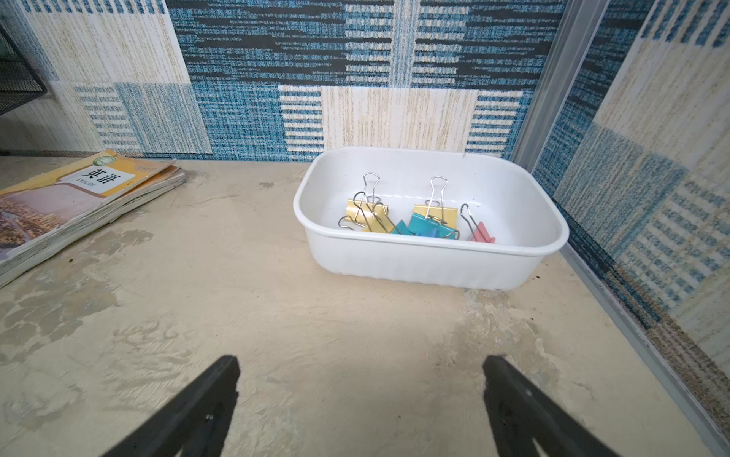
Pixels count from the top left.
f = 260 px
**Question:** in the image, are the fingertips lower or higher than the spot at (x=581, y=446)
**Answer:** Higher.

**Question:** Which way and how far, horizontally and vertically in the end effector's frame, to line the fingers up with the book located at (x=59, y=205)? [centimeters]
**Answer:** Left: 37.7 cm, down: 3.2 cm.

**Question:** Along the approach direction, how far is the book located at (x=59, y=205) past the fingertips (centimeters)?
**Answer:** 22.9 cm.

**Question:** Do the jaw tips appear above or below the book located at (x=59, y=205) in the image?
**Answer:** Below.

